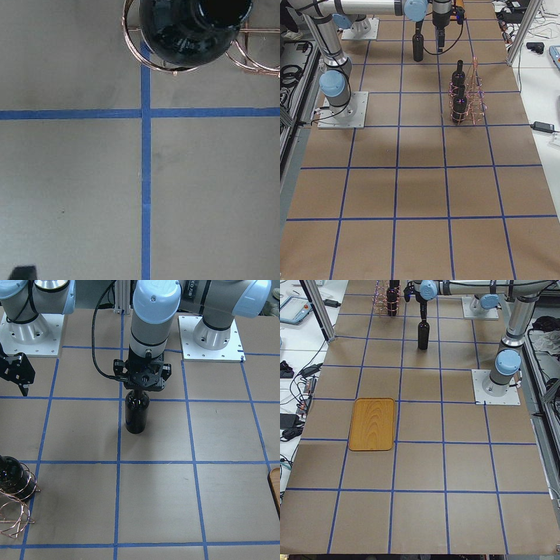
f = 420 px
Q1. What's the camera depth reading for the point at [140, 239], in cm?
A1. Approximately 47.6 cm.

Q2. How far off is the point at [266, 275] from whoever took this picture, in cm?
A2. Approximately 48.7 cm.

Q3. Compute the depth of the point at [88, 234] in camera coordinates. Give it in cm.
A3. Approximately 47.4 cm.

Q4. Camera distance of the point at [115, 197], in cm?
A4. Approximately 46.7 cm.

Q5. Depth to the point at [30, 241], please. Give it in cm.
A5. Approximately 47.4 cm.

